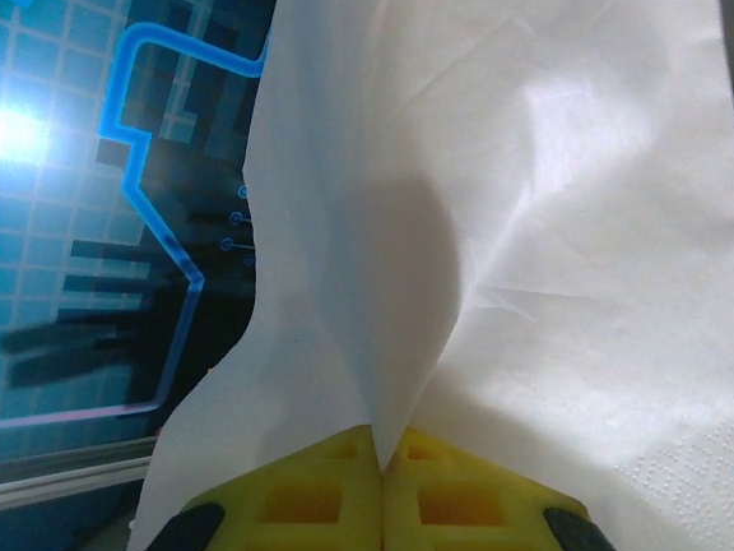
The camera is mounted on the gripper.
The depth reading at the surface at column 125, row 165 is 51.5 cm.
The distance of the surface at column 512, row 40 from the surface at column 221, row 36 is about 42.3 cm.
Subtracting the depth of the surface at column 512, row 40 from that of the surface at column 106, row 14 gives 27.7 cm.
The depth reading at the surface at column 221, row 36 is 50.0 cm.
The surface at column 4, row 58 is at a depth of 41.8 cm.
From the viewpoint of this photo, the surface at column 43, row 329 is 55.8 cm away.
